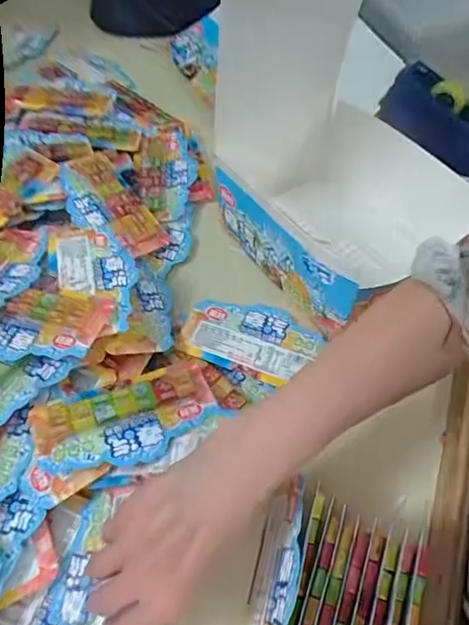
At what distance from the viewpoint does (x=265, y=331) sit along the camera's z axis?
0.458 metres

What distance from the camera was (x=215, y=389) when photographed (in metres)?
0.425

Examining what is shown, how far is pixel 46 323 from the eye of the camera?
0.398 m

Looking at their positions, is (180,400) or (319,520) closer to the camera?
(319,520)

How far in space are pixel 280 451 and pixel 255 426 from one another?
0.073 feet

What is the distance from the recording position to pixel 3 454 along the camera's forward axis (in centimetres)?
36.9

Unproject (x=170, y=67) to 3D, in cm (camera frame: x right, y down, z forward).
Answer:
(-9.9, -38.2, 72.9)

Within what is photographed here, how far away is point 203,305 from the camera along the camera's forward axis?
47.5 cm

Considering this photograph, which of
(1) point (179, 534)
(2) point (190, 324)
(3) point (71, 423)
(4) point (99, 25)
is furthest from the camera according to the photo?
(4) point (99, 25)

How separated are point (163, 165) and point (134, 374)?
0.281 m

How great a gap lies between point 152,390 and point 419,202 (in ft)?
1.048

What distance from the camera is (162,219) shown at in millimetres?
528

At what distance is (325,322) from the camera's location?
441mm

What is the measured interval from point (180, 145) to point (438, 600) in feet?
1.754

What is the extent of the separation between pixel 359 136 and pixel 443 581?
41.0 cm

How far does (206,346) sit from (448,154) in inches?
15.00

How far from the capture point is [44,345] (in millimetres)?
389

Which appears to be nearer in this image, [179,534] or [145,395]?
[179,534]

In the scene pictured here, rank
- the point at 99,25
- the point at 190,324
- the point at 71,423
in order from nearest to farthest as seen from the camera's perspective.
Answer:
the point at 71,423 → the point at 190,324 → the point at 99,25

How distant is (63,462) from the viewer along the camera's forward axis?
0.354m

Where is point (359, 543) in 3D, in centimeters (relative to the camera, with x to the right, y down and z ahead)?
(8.7, 16.1, 32.6)

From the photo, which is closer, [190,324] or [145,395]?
[145,395]

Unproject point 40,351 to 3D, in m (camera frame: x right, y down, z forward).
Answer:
(-0.160, 0.032, 0.387)
